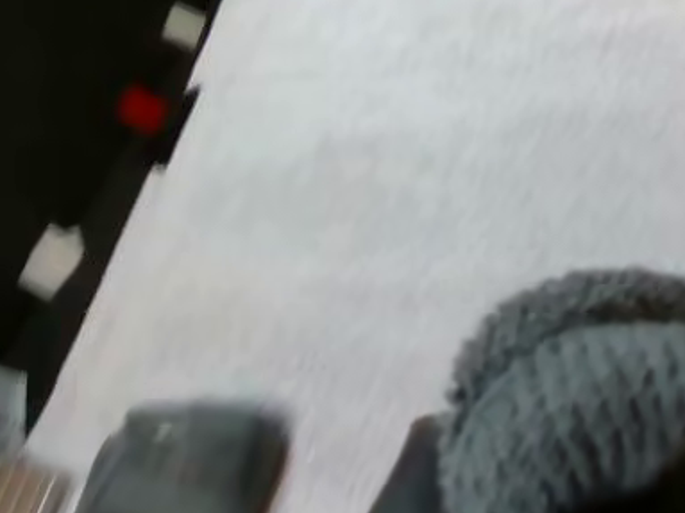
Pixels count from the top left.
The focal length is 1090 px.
is the spot at pixel (160, 217) further away than 100 cm from cam
Yes or no?

No

Could you estimate how far the spot at pixel (333, 233) is from the camera?

~64.5 cm

Camera distance of the spot at pixel (646, 370)?

~8.7 cm

Can you tell if the spot at pixel (72, 15) is closer to the camera than the spot at pixel (15, 478)? Yes or no?

No

